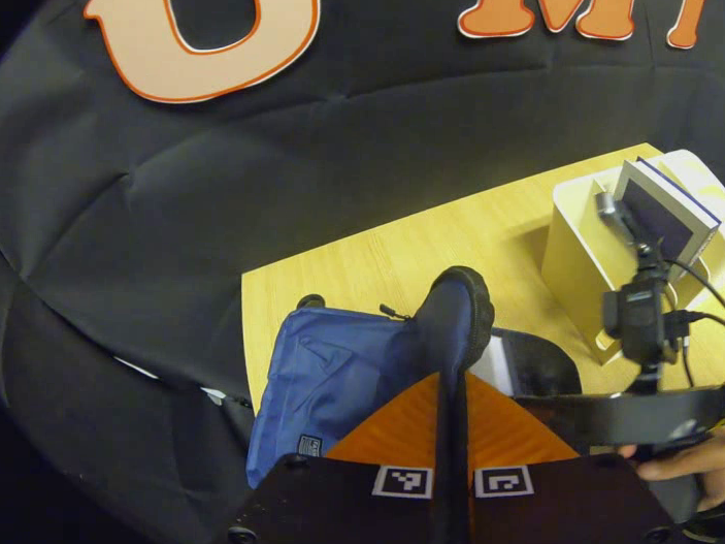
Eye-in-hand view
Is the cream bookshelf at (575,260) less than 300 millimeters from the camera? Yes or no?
No.
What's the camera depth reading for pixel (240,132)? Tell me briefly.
It's roughly 417 millimeters from the lens.
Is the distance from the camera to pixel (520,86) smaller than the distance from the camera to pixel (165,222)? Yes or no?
Yes.
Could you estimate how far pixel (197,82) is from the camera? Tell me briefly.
Depth: 322 millimeters.
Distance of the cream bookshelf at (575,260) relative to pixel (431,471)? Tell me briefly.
It comes to 417 millimeters.
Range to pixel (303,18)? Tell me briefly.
The camera is 269 millimeters from pixel (303,18).
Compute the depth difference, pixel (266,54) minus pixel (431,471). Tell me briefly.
233 millimeters behind.
